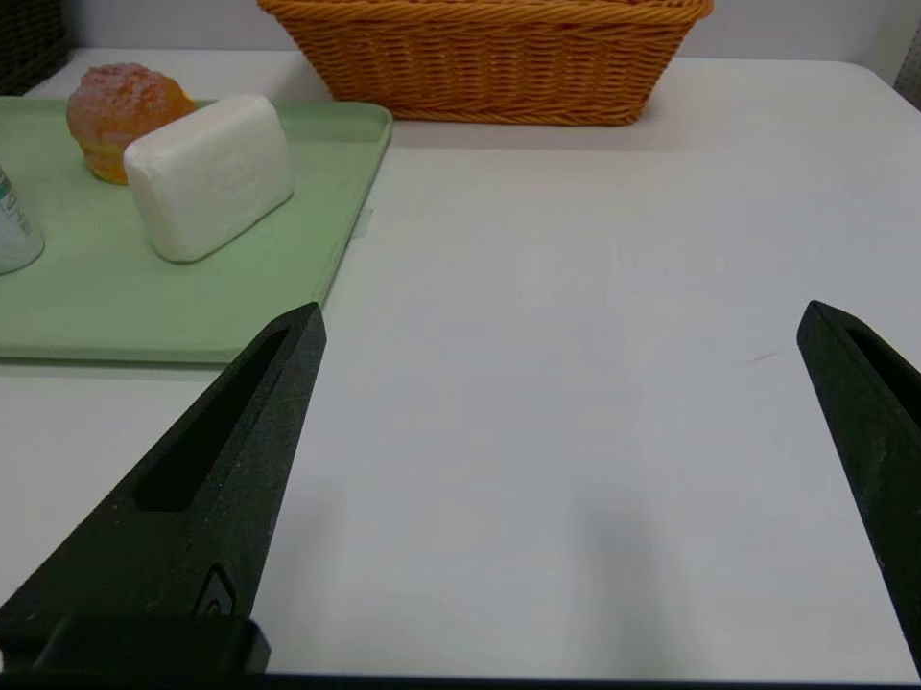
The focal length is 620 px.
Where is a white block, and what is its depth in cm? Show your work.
Location: (208, 169)
Edge pixels: (140, 212), (286, 142)
Span in the image = sqrt((286 - 140)^2 + (212 - 142)^2) = 162 px
Physical span: about 8.5 cm
Distance from the camera = focal length * physical span / span in the image = 620 * 8.5 / 162 = 32.5 cm
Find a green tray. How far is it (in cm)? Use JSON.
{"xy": [102, 303], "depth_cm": 29.5}
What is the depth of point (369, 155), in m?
0.41
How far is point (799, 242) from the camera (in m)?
0.34
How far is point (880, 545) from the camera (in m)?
0.09
